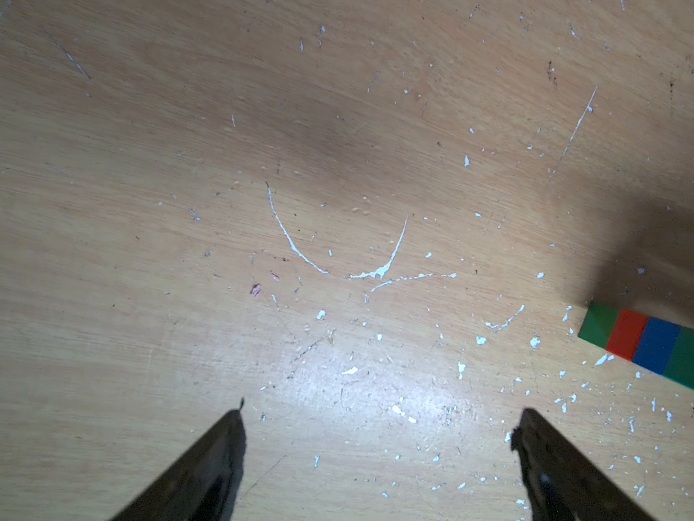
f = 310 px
Question: Taking depth into account, what's the distance between the blue block at (655, 348) and the dark green brick at (600, 319)? No need to be exact. Say it as you would aloud.
Answer: two inches

Question: What's the depth of the dark green brick at (600, 319) in this frame? No need to be exact. Say it as you would aloud.
Answer: ten inches

Question: what is distance of the blue block to the camera
No need to be exact. Say it as you would aloud.
Answer: eight inches

